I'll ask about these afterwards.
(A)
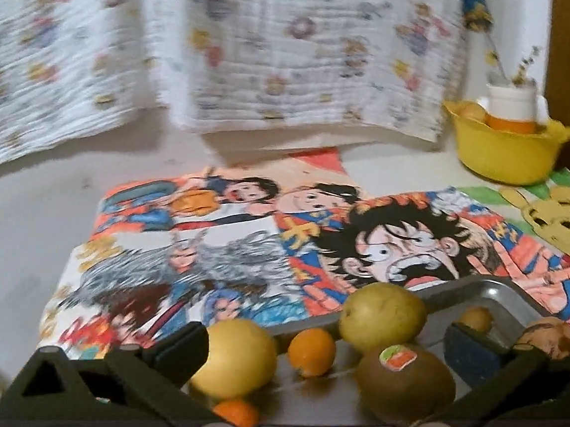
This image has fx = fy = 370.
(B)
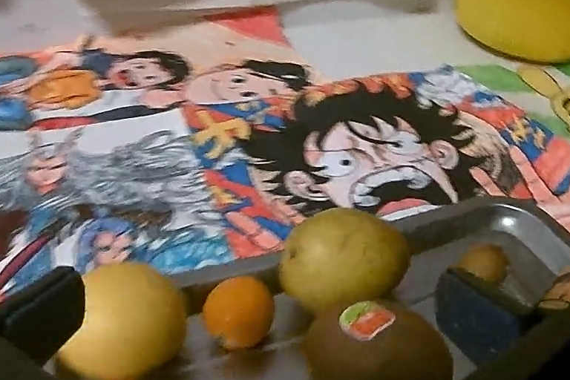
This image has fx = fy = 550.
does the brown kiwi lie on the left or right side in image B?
right
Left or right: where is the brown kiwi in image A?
right
